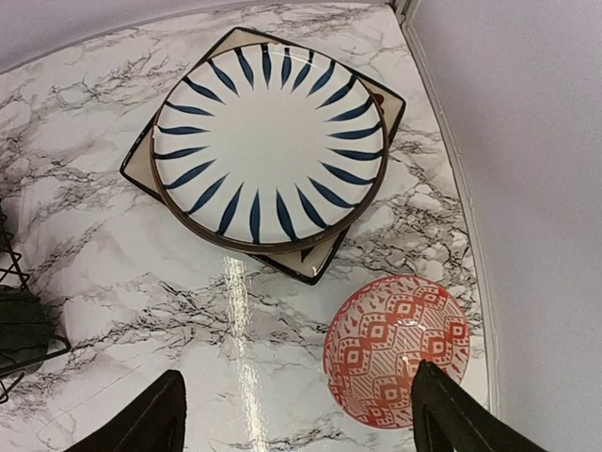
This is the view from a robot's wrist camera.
(1) How far is the surface at (491, 15) from me, looking through this camera? No need to be exact. Say it as you would aloud.
Solution: Twenty-three centimetres.
(2) please estimate depth for the surface at (207, 114)
No need to be exact. Say it as you would aloud.
Solution: Twenty-eight centimetres.
(3) is the surface at (325, 74) closer than 20 centimetres to the camera
Answer yes or no.
Solution: No.
